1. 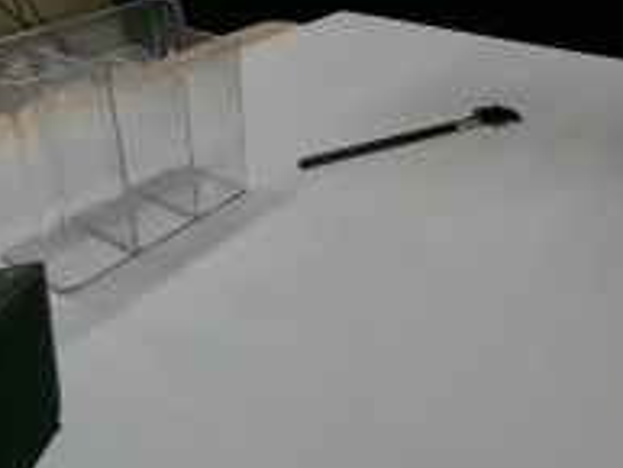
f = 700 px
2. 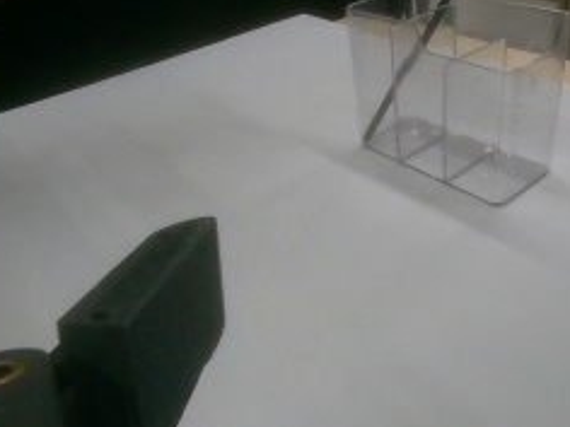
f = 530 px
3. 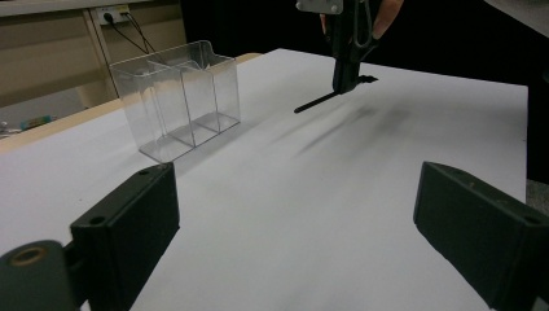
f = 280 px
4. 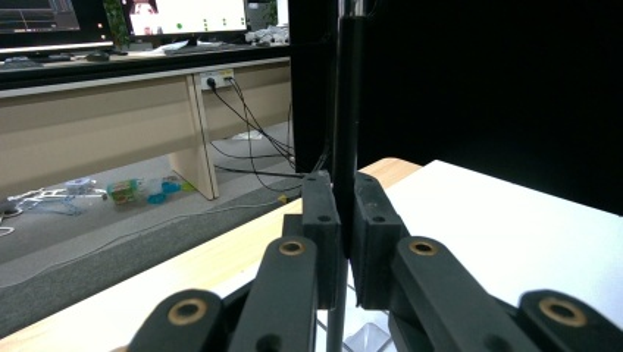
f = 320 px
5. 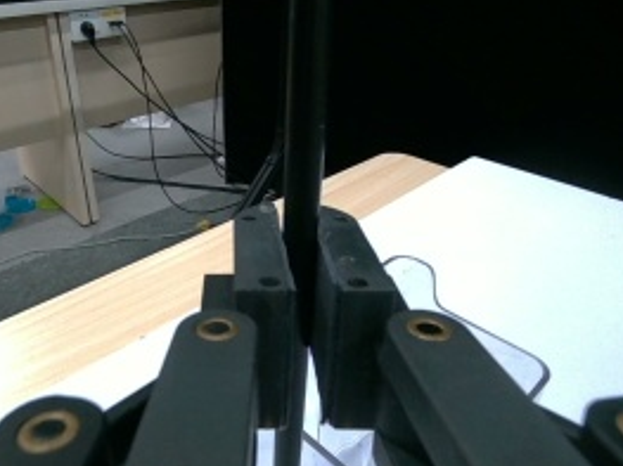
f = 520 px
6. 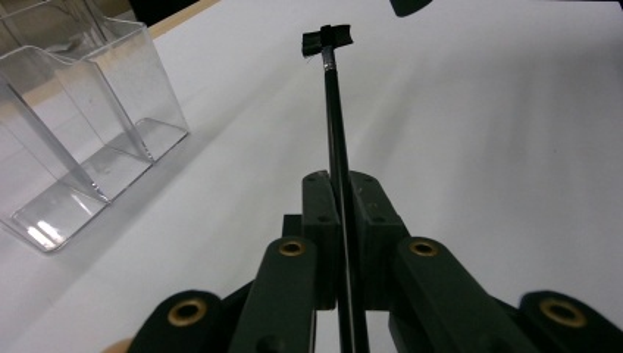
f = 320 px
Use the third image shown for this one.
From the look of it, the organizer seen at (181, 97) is 292 millimeters from the camera.
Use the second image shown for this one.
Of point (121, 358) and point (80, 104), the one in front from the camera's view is point (121, 358).
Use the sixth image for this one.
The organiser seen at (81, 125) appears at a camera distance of 179 millimeters.
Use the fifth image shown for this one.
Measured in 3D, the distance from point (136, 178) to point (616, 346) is 1859 millimeters.
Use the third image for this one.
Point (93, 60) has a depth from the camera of 1454 millimeters.
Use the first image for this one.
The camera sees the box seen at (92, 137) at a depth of 298 millimeters.
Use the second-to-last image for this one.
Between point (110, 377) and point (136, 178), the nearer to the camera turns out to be point (110, 377).
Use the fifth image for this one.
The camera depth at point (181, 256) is 403 millimeters.
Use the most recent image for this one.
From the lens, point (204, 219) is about 198 millimeters away.
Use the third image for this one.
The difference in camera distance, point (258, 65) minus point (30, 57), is -653 millimeters.
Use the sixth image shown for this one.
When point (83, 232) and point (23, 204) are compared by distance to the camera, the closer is point (23, 204).
